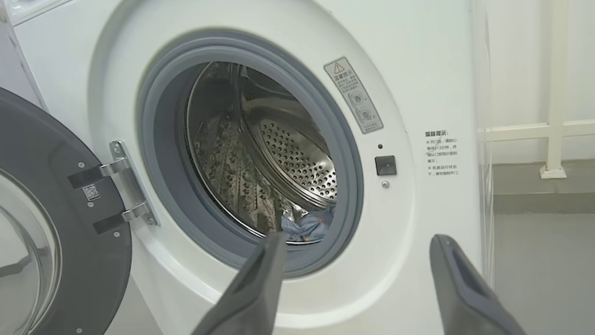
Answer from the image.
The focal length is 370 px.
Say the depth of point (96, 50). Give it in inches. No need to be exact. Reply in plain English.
19 inches, roughly.
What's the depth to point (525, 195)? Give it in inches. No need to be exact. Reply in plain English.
Depth: 37 inches.
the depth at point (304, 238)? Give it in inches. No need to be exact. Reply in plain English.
Approximately 23 inches.
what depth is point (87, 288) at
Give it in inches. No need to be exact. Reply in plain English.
21 inches, roughly.
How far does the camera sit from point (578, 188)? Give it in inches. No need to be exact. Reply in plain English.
35 inches or so.
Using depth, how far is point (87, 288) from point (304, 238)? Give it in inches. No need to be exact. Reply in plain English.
Roughly 12 inches.
